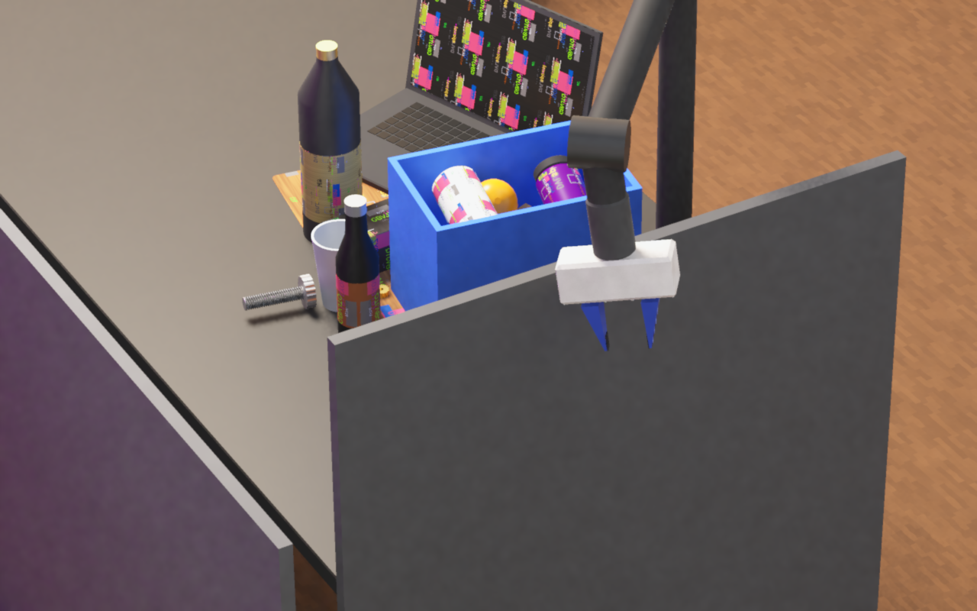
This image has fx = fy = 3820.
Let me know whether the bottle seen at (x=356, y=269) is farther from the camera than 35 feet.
no
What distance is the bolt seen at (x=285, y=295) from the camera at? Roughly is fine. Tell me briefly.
The bolt seen at (x=285, y=295) is at a depth of 18 feet.
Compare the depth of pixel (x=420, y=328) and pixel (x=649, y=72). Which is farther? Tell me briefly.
Comparing how far pixel (x=420, y=328) and pixel (x=649, y=72) are from the camera, the farther is pixel (x=649, y=72).
